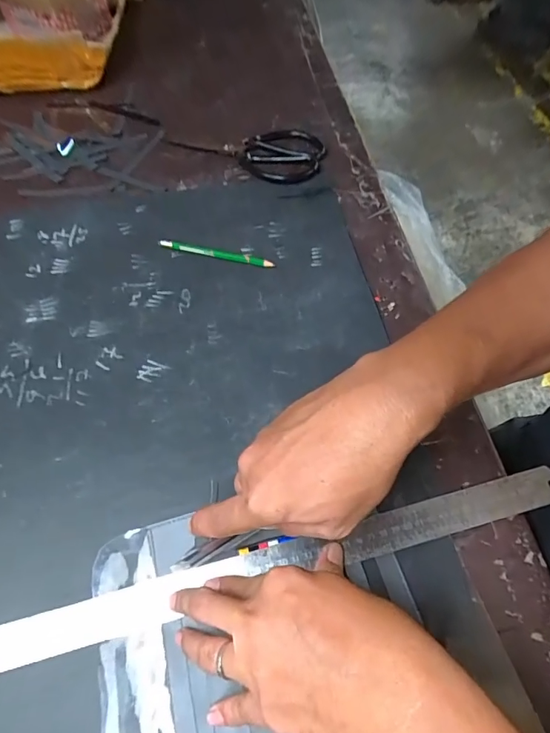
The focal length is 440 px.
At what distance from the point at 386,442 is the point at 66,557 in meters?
0.263

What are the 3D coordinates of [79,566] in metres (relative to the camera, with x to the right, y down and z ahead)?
(-0.147, 0.151, 0.336)

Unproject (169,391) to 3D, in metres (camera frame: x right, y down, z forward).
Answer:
(-0.098, 0.023, 0.414)

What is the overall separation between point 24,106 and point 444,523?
85.4 cm

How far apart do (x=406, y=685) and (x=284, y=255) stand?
15.93 inches

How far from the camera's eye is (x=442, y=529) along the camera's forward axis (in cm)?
33.8

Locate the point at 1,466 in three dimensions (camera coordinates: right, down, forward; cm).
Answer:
(-23.6, 8.6, 38.2)

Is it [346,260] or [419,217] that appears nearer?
[346,260]

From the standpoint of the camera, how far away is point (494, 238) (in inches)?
64.53

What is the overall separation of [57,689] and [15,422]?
21.6 cm

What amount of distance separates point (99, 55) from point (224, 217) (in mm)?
436

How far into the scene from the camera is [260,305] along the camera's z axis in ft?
1.499

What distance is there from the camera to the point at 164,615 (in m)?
0.314

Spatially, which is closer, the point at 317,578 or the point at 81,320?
the point at 317,578

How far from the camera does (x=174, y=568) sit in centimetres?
33.0

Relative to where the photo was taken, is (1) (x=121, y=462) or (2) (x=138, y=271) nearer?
(1) (x=121, y=462)

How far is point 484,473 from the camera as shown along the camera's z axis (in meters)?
0.368

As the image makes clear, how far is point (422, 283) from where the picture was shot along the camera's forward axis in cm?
47.2

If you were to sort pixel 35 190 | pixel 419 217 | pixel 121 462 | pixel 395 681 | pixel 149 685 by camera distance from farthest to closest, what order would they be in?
pixel 419 217 > pixel 35 190 > pixel 121 462 > pixel 149 685 > pixel 395 681

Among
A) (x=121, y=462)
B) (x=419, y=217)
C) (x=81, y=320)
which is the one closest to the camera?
(x=121, y=462)

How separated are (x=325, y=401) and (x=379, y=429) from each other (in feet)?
0.119

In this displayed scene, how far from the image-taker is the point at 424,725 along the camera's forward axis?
0.189 m

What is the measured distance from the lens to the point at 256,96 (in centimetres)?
75.4
